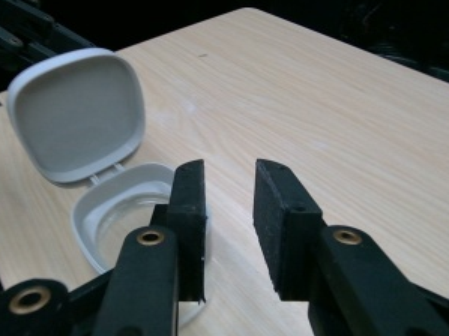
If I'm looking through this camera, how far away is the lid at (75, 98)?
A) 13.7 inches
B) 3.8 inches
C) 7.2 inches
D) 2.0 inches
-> C) 7.2 inches
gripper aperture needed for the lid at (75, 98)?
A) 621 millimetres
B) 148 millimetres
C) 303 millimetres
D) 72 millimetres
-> D) 72 millimetres
